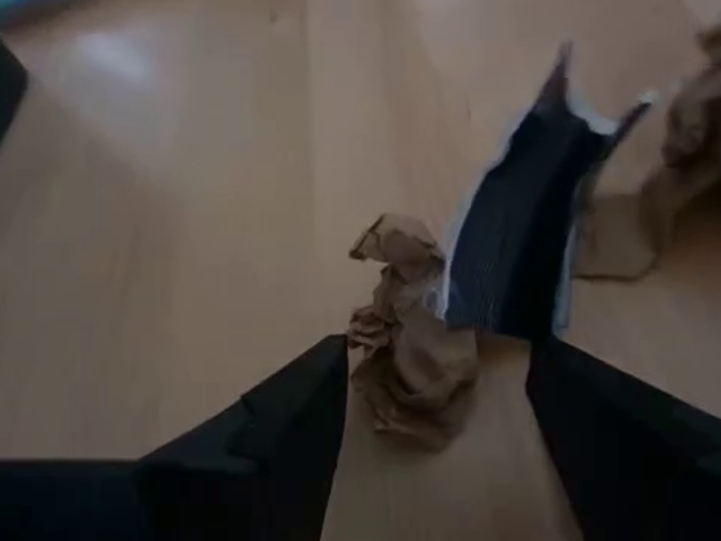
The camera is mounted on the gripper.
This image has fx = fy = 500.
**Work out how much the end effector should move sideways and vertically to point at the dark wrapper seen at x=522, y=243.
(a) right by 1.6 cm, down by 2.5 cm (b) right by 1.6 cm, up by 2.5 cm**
b

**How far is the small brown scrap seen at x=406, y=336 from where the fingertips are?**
1.2 cm

